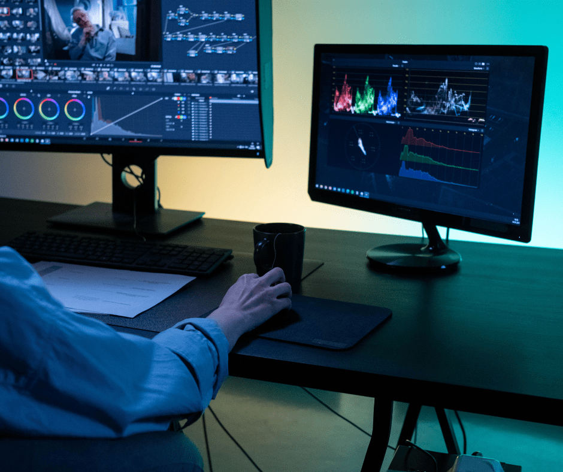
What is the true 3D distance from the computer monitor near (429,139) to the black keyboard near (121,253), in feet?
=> 2.0 ft
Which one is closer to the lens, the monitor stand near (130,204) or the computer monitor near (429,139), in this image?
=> The computer monitor
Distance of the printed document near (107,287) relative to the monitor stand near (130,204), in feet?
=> 1.6 ft
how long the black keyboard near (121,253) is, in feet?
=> 1.4 ft
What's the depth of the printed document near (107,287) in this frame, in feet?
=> 5.1 ft
